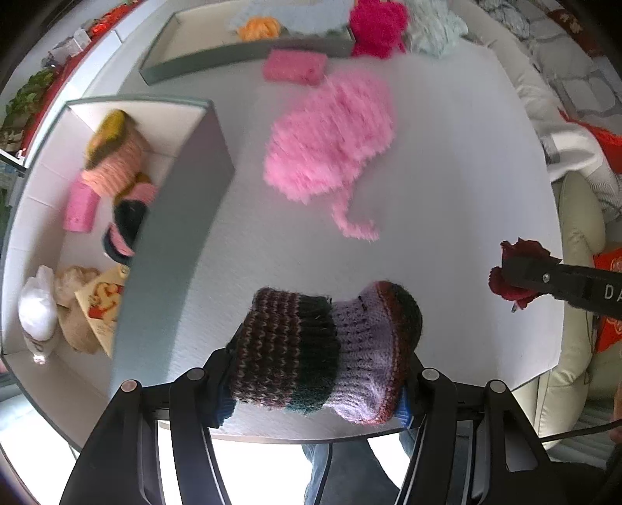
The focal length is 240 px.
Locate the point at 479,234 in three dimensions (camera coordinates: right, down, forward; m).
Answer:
(0.174, -0.032, 0.203)

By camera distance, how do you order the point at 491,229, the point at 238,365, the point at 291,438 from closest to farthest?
the point at 238,365 < the point at 291,438 < the point at 491,229

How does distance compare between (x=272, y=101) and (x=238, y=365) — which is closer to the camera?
(x=238, y=365)

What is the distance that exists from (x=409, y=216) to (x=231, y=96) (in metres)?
0.204

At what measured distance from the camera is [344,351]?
0.075 m

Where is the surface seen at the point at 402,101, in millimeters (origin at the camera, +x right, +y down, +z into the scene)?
(100, -181, 205)

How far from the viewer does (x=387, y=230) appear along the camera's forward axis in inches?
7.38

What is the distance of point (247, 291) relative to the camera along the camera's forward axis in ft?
0.562

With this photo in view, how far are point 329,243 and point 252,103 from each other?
6.03 inches

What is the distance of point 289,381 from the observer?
70 mm

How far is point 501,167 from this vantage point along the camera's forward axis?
0.219 meters

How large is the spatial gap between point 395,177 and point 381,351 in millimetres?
171

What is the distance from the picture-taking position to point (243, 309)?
170 millimetres

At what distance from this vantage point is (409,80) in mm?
208

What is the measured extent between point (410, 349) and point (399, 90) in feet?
0.889

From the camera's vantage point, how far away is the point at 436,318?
7.51 inches

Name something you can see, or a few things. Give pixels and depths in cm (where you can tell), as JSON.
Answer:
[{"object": "striped knitted hat", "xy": [326, 345], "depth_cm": 7.5}, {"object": "orange flower", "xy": [258, 27]}, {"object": "grey box", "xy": [182, 241]}, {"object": "pink sponge", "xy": [294, 65], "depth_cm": 17.4}, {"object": "rose", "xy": [503, 283]}, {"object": "fluffy pink scarf", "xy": [331, 143]}]

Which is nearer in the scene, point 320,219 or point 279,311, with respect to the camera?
point 279,311
